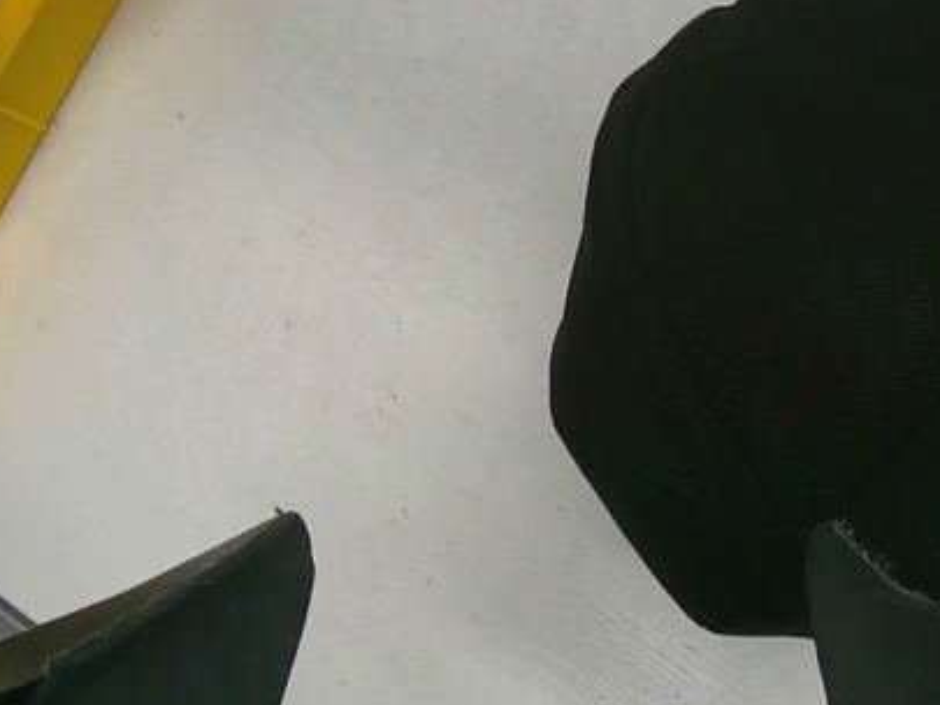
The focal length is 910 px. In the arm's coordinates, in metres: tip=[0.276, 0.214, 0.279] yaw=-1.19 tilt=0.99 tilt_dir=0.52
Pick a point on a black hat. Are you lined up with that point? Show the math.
Black hat: pixel (915, 286)
Where the gripper would land, going straight down: (626, 535)
Offset right in the image ≈ 0.059 m
Offset up in the image ≈ 0.044 m
Image right, in the arm's axes = (cos(yaw), sin(yaw)) = (cos(-1.19), sin(-1.19)) = (0.372, -0.928)
Image up, in the arm's axes = (-sin(yaw), cos(yaw)) = (0.928, 0.372)
Move = offset right × image right + offset up × image up = 0.059 × (0.372, -0.928) + 0.044 × (0.928, 0.372) = (0.063, -0.038) m
Target = tip + move = (0.276, 0.214) + (0.063, -0.038) = (0.339, 0.176) m
Length of the move = √(0.063² + (-0.038)²) = 0.074 m
Lined up (within 0.02 m)? 0.074 ≥ 0.02, so no
